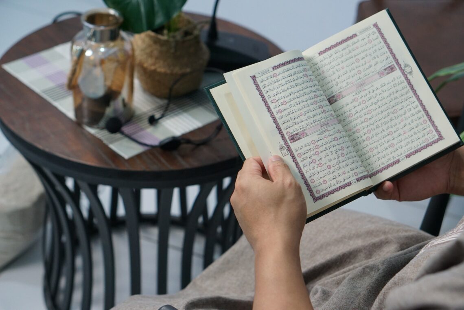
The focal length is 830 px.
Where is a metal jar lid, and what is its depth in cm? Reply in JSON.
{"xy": [102, 24], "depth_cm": 134.6}
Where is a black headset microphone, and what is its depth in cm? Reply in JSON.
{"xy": [152, 120], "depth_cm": 136.9}
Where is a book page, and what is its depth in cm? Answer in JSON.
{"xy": [380, 97], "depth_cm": 111.8}
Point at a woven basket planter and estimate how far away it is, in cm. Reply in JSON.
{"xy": [169, 62], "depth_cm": 138.3}
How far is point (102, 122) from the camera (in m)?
1.354
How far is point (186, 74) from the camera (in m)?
1.398
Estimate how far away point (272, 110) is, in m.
1.066
